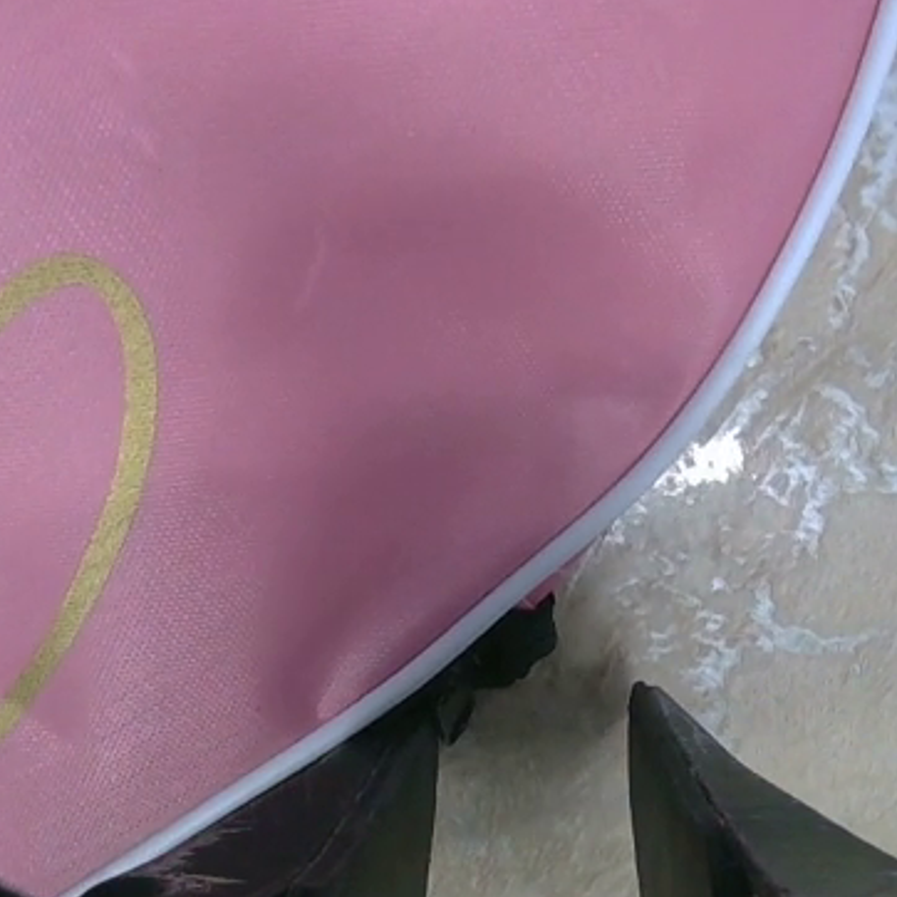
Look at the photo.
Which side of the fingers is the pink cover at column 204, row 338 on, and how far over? To line the gripper up with the pink cover, it needs to move 40 millimetres left.
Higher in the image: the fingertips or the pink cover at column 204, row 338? In the image, the pink cover at column 204, row 338 appears higher than the fingertips.
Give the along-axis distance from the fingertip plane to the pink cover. The forward distance from the fingertips along the approach axis to the pink cover is 20 millimetres.
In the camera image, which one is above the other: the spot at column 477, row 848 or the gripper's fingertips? The gripper's fingertips appear above the spot at column 477, row 848 in the camera image.
